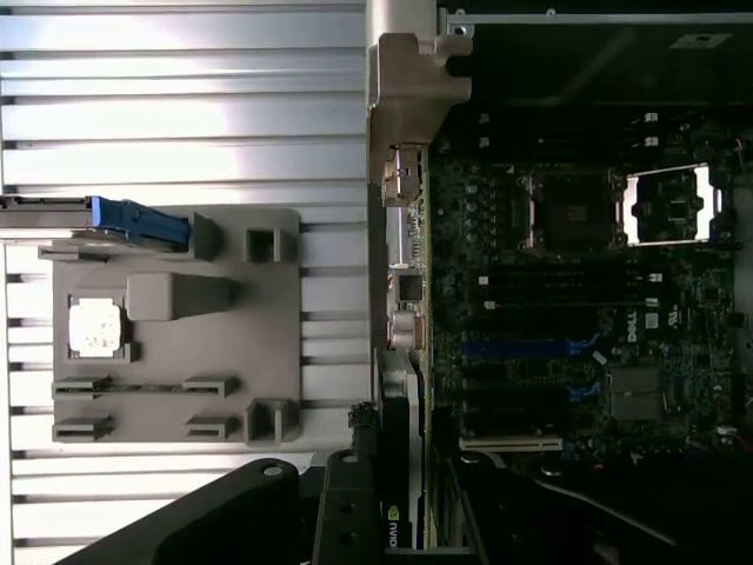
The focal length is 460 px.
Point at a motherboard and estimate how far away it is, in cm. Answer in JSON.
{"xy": [586, 320], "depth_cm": 40.2}
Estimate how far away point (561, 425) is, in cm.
40.2
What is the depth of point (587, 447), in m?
0.404
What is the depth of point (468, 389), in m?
0.401
